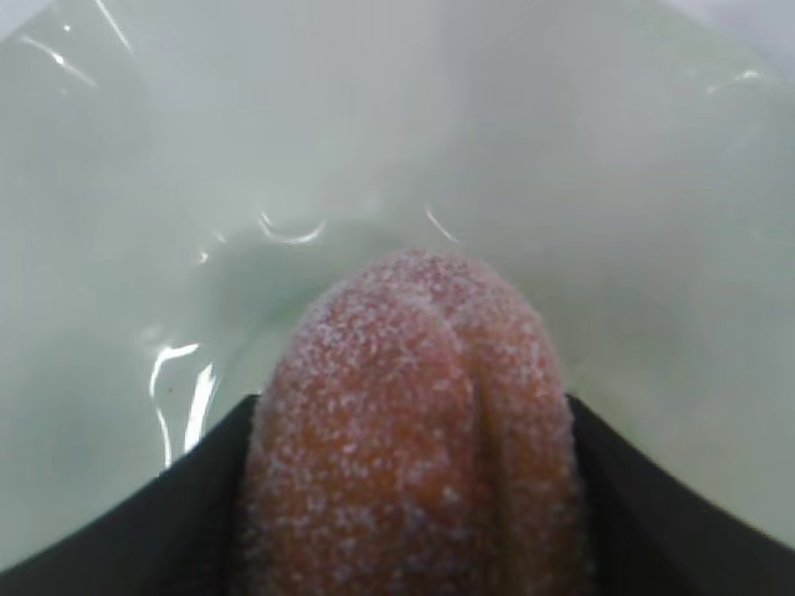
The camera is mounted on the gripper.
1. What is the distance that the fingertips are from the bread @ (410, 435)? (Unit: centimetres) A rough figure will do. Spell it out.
Four centimetres.
